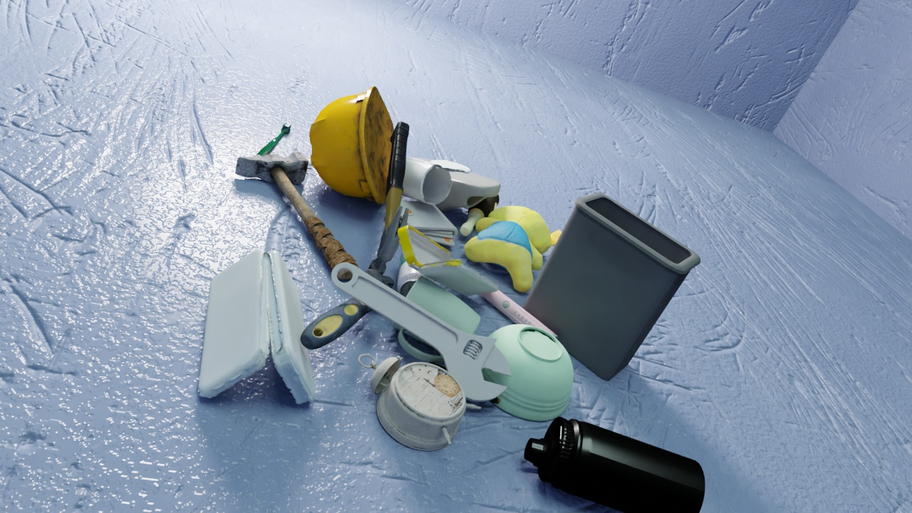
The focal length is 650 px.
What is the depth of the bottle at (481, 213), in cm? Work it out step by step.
Edge pixels: (497, 195), (460, 233)
Real size ~ 10.4 cm
Size in the image = sqrt((497 - 460)**2 + (233 - 195)**2) = 53 px
Distance = focal length * real size / size in the image = 650 * 10.4 / 53 = 127.5 cm
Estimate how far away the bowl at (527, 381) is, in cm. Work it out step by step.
Edge pixels: (528, 325), (528, 420)
Real size ~ 13.3 cm
Size in the image = 420 - 325 = 95 px
Distance = focal length * real size / size in the image = 650 * 13.3 / 95 = 91.0 cm
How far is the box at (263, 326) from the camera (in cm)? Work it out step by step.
Edge pixels: (276, 250), (201, 396)
Real size ~ 19.6 cm
Size in the image = sqrt((276 - 201)**2 + (396 - 250)**2) = 164 px
Distance = focal length * real size / size in the image = 650 * 19.6 / 164 = 77.7 cm
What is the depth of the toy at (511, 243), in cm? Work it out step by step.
Edge pixels: (460, 228), (533, 277)
Real size ~ 16.1 cm
Size in the image = sqrt((533 - 460)**2 + (277 - 228)**2) = 88 px
Distance = focal length * real size / size in the image = 650 * 16.1 / 88 = 118.9 cm
